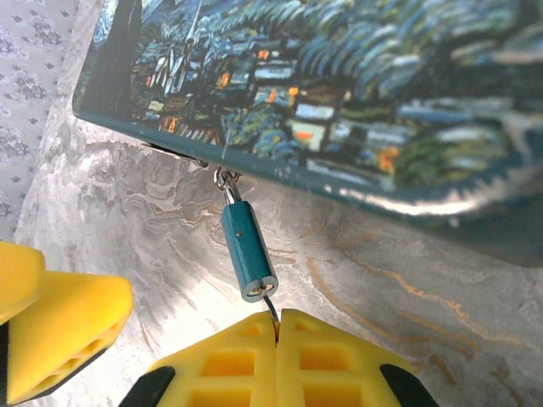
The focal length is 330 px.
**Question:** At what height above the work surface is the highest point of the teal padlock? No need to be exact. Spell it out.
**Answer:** Five centimetres.

